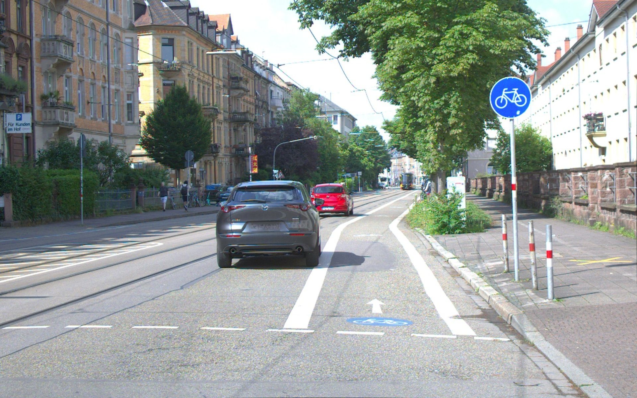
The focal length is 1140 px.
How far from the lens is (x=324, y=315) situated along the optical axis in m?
12.9

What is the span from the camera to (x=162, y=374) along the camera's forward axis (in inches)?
350

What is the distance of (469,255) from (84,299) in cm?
937

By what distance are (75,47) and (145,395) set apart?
194 ft

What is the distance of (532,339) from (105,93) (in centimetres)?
6559

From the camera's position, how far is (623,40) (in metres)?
63.9

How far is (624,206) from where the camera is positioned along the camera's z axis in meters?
26.2

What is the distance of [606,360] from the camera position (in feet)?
31.7

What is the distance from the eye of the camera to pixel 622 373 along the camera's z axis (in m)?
9.12

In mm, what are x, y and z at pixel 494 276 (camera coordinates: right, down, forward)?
(2699, 1233, 17259)

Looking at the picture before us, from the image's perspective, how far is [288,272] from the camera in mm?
18625

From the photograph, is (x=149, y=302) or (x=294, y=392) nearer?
(x=294, y=392)

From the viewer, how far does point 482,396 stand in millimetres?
8256

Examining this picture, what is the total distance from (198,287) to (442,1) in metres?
21.6

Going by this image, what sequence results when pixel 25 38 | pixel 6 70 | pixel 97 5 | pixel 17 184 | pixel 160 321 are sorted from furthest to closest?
pixel 97 5 > pixel 25 38 > pixel 6 70 > pixel 17 184 > pixel 160 321

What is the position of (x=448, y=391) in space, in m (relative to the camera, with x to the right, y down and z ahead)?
(0.97, 1.43, 8.35)

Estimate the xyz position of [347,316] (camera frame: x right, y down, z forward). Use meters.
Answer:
(0.35, 1.36, 12.75)

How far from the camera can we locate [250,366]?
9.43m

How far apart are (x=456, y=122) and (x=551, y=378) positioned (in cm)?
2830

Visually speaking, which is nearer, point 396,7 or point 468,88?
point 468,88

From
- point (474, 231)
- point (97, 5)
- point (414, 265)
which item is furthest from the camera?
point (97, 5)

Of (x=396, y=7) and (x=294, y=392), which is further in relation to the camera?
(x=396, y=7)

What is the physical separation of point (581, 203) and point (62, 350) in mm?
26764
